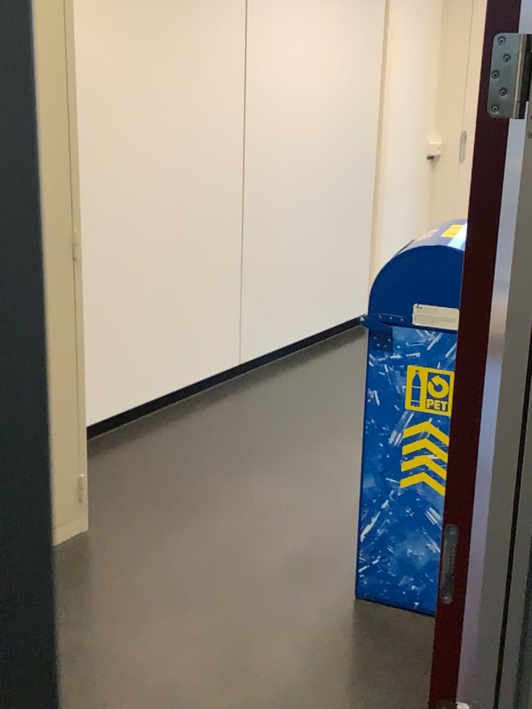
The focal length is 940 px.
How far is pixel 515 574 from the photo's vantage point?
151 cm

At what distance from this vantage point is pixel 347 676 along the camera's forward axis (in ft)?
8.09

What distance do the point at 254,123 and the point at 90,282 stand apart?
1265 mm

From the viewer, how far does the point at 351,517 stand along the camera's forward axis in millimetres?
3203

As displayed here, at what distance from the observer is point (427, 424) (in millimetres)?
2521

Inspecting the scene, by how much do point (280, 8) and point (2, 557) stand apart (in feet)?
12.6

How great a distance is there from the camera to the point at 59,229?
2650 millimetres

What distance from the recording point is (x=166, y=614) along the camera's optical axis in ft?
8.84

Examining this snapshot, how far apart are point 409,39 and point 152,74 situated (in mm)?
1848

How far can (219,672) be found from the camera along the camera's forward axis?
2.47 meters

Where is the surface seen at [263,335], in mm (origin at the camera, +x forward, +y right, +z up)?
(4577, -12, 92)

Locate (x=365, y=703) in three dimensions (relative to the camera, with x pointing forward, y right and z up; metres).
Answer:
(2.37, 0.24, -0.85)

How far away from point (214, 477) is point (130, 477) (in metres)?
0.30

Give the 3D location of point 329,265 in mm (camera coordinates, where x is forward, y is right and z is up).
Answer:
(4885, 332, 466)

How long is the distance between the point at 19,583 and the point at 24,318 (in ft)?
0.58

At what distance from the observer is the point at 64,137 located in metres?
2.64

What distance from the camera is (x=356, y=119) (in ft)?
15.6
